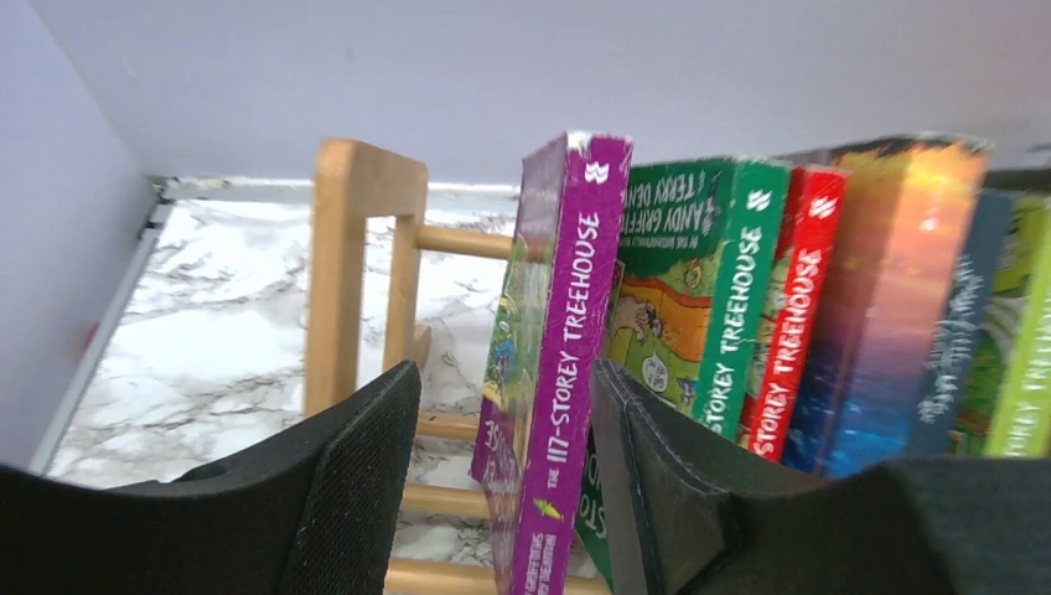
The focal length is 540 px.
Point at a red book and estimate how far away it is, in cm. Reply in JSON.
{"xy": [808, 223], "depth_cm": 19.0}
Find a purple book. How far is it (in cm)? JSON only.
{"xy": [527, 465], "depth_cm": 20.5}
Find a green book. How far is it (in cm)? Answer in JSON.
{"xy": [705, 203], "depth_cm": 20.0}
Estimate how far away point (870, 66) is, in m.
0.426
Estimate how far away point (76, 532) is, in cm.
3.9
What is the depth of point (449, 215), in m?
0.501
